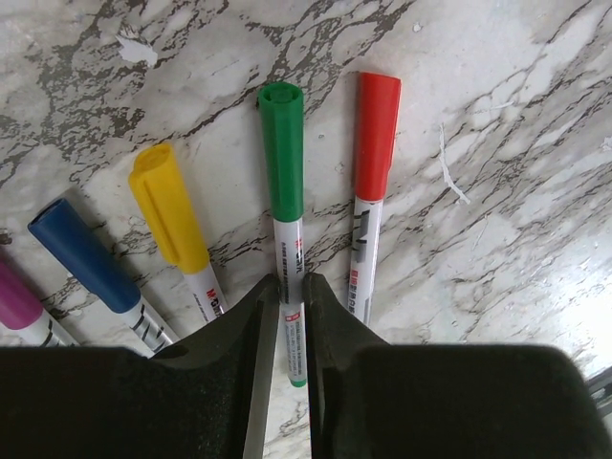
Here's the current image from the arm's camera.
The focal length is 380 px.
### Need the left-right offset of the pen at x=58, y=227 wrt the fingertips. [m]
0.062 m left to line up with the pen at x=58, y=227.

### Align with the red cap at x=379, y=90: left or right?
Right, that's it.

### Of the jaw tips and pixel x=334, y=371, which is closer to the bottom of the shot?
Pixel x=334, y=371 is nearer the bottom of the shot than the jaw tips.

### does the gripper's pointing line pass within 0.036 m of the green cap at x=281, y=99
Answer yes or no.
No.

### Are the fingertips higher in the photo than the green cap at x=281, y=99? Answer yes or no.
No.

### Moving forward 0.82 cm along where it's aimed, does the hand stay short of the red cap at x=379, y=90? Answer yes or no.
Yes.

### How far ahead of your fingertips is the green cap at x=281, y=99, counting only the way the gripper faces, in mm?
About 12 mm, forward only.

